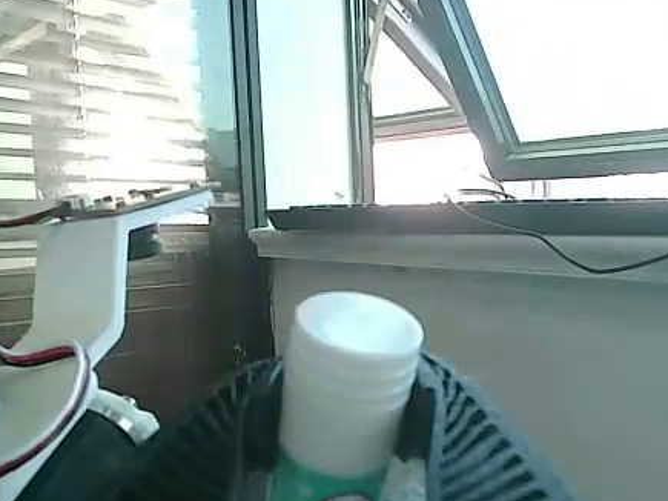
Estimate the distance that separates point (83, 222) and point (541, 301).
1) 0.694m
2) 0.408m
2
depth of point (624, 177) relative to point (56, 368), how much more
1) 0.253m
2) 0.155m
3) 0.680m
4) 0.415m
3
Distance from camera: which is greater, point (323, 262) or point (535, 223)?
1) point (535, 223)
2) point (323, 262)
2
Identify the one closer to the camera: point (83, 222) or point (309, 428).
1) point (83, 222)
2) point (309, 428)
2
